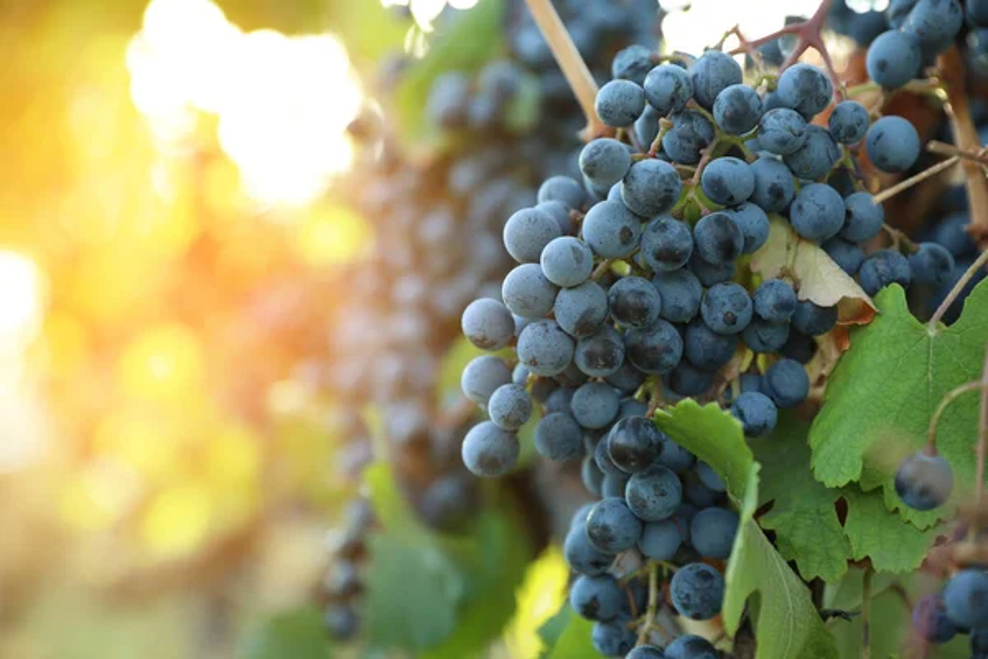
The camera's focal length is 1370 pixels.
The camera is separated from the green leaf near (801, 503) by 36 cm.
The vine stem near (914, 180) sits 35 cm from the camera.
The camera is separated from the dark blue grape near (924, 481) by 31 cm.
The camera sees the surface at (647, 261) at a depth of 34 cm.
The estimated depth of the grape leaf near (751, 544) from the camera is 33 cm.
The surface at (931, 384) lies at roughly 35 cm from the camera.
